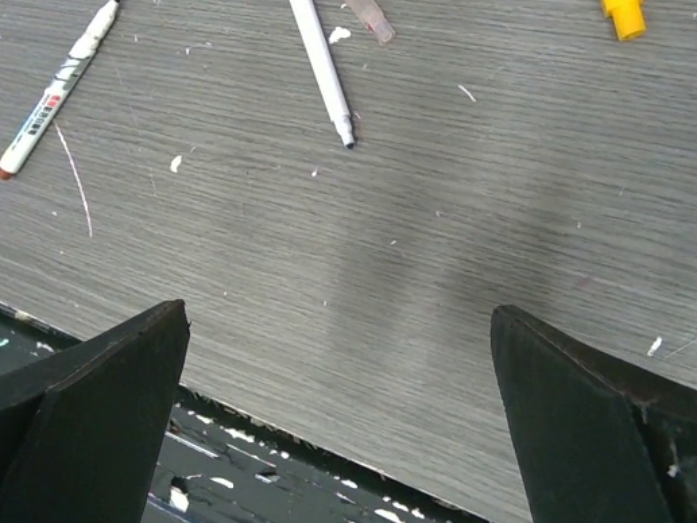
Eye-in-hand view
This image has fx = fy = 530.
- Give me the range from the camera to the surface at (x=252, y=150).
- 258 millimeters
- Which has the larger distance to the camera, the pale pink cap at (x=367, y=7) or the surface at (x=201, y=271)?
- the surface at (x=201, y=271)
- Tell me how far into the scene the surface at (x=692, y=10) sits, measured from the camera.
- 188 millimeters
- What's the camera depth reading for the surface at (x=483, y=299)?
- 225 millimeters
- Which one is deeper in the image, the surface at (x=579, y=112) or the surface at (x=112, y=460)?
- the surface at (x=579, y=112)
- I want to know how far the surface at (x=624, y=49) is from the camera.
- 197 millimeters
